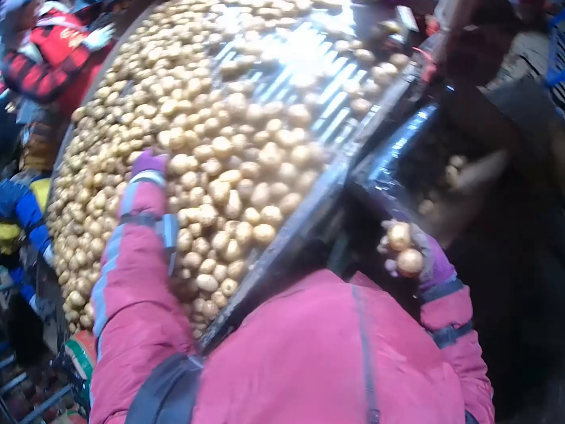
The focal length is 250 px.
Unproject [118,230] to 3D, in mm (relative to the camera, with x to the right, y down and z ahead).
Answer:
(-266, 25, 334)

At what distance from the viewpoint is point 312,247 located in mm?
1325

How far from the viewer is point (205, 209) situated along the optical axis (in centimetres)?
53.0

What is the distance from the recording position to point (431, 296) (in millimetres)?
340

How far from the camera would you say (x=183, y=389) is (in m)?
0.167

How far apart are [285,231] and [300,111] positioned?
271 mm

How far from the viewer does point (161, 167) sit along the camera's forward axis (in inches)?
18.83

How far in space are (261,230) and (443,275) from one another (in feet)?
1.217

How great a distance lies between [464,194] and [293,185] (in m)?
0.493

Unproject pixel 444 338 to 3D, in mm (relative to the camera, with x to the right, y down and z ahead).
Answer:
(269, 210, 305)

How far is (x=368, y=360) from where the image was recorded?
18.5 centimetres

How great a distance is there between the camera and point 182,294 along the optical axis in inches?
21.98

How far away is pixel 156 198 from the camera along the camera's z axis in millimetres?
419

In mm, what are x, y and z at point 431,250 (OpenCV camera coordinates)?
(246, 61, 350)

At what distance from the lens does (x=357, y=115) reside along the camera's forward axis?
0.508 m
